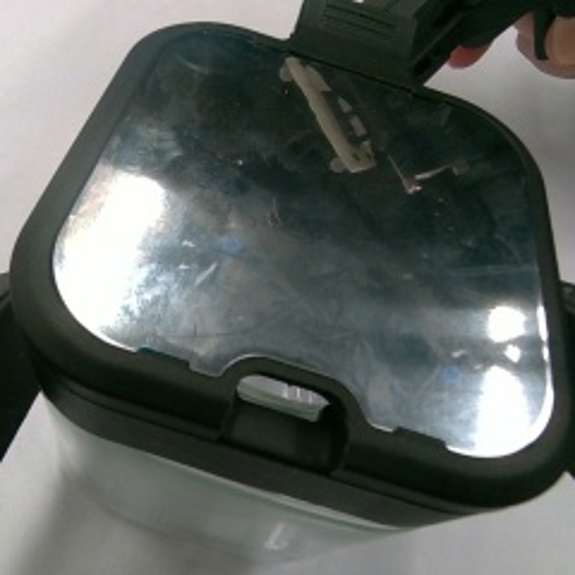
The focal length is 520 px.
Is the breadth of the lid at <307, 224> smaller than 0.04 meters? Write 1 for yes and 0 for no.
0

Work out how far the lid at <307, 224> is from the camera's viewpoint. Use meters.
About 0.075 meters.

